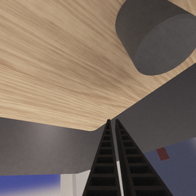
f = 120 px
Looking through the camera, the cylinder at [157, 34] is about 56 millimetres away.
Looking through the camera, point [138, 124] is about 254 millimetres away.
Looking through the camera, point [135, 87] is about 154 millimetres away.
